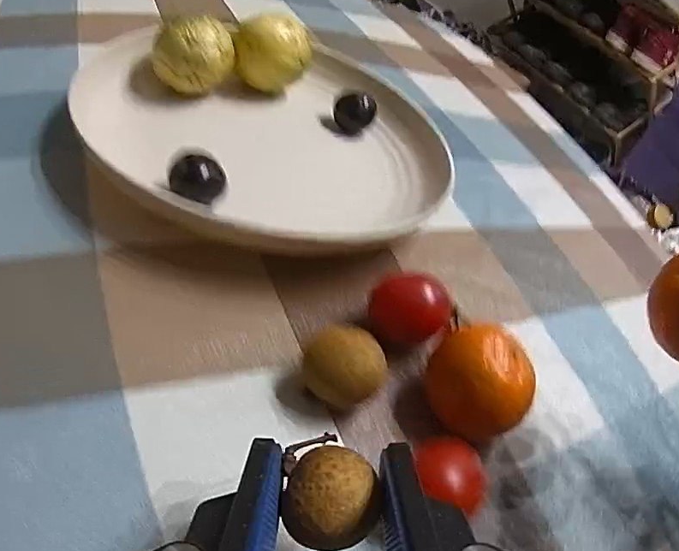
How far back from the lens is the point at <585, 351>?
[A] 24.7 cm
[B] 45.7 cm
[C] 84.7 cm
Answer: A
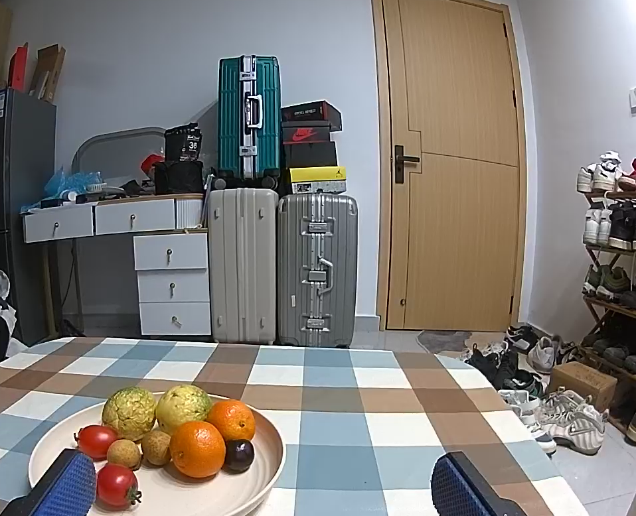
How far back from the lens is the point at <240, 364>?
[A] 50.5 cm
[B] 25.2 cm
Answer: A
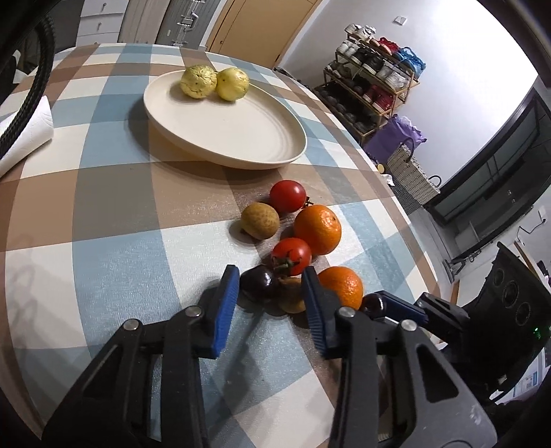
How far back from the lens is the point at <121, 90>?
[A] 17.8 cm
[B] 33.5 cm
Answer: A
